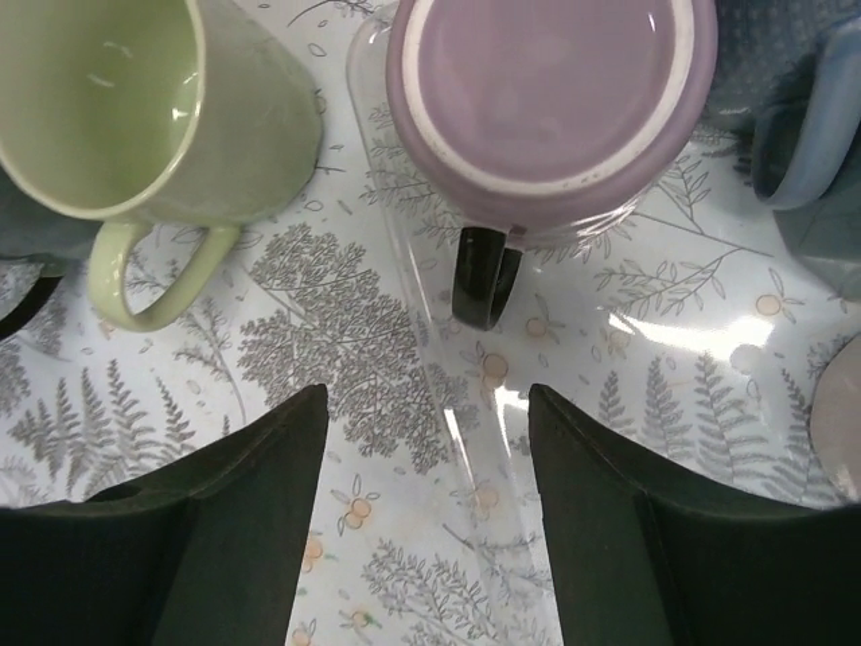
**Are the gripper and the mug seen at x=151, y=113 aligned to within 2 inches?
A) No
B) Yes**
A

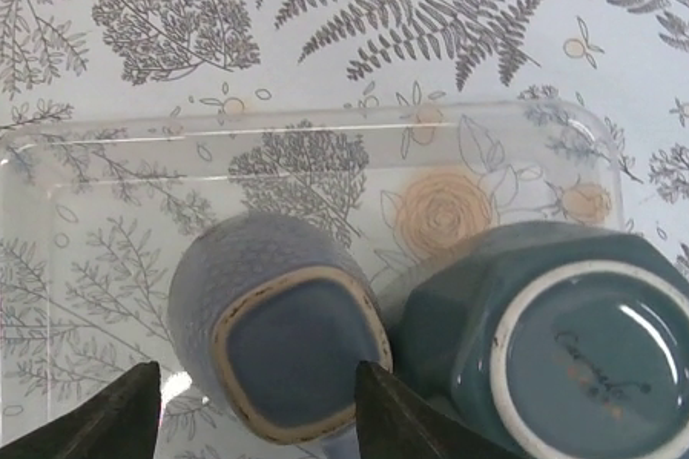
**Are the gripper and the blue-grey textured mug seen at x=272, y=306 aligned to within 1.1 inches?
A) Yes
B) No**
A

